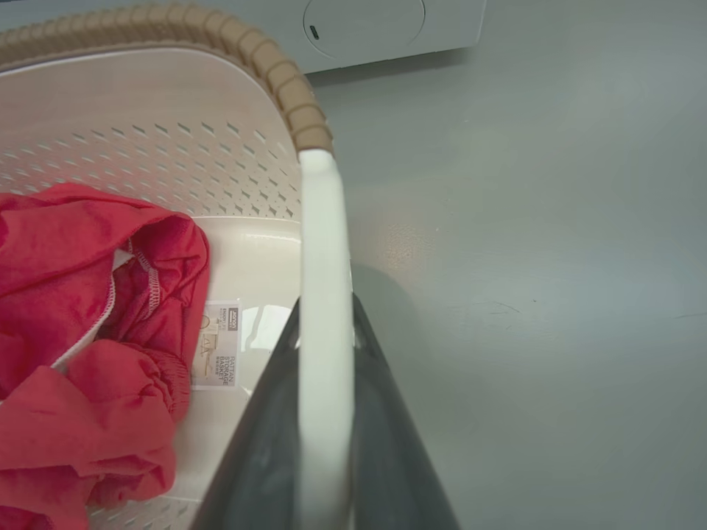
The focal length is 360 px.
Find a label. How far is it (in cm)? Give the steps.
Pixel: (219, 344)
Edge pixels: (212, 387), (221, 303)
Size in pixels = sqrt((221 - 212)**2 + (387 - 303)**2) = 84 px
Real size ~ 5.1 cm
Depth = focal length * real size / size in pixels = 360 * 5.1 / 84 = 21.9 cm
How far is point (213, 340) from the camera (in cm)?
21.9
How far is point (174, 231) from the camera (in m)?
0.218
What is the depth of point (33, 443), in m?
0.137
